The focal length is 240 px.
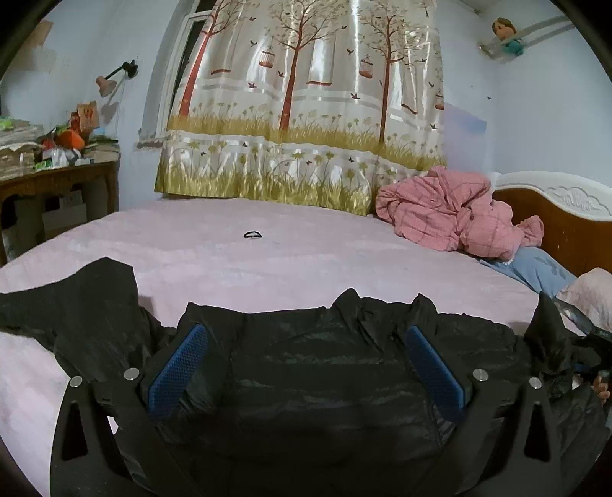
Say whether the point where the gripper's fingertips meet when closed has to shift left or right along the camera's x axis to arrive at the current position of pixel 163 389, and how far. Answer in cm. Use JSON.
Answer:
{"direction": "left", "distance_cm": 5.0}

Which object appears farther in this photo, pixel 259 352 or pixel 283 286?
pixel 283 286

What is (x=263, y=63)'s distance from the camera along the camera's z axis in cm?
90.3

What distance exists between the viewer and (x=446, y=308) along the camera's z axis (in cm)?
41.4

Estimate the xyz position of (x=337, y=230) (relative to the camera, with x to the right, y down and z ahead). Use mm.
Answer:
(120, -88, 843)

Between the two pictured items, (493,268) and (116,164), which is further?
(116,164)

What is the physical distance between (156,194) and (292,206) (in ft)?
2.595

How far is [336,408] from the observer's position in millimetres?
176

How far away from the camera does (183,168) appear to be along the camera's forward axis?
3.252 ft

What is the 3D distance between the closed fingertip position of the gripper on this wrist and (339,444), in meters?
0.120

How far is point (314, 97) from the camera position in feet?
3.260

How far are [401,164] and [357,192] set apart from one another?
0.322 meters

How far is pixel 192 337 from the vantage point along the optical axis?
9.3cm

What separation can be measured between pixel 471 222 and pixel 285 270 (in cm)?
81.0

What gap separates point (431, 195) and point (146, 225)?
1.156 meters

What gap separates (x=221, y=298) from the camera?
1.160 ft

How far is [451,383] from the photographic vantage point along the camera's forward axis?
6.1 centimetres

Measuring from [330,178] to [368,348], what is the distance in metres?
1.017

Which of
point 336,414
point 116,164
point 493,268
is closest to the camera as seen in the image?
point 336,414

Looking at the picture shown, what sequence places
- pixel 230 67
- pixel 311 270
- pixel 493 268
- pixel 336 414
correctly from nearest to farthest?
pixel 336 414 → pixel 311 270 → pixel 493 268 → pixel 230 67

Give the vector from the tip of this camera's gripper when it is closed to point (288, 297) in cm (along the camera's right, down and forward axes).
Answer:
(-2.5, 3.7, 26.0)

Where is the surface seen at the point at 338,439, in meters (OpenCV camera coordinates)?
(0.028, 0.149, 0.146)

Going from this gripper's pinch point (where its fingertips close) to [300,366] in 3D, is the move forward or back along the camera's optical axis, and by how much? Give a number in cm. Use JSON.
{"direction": "forward", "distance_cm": 9.4}

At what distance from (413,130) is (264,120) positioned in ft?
2.658

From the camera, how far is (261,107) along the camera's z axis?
100.6 centimetres

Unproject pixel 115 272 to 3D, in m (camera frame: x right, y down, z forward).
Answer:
(-0.240, 0.022, 0.228)
